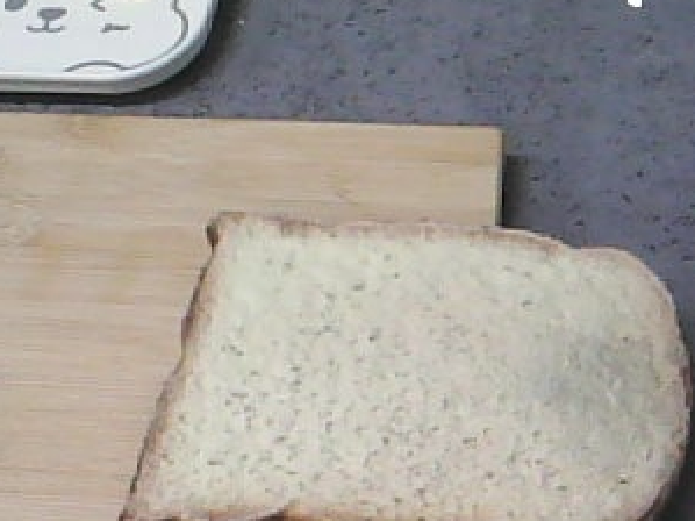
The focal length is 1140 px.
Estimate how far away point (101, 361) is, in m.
0.33
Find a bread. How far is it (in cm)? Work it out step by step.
Location: (417, 403)
Opposite edges: (169, 384), (686, 421)
Size in pixels = √((686 - 169)² + (421 - 384)²) = 518 px
Real size ≈ 13.4 cm
Distance from the camera = focal length × real size / size in pixels = 1140 × 13.4 / 518 = 29.5 cm
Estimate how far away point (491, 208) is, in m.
0.36
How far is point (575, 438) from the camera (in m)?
0.29
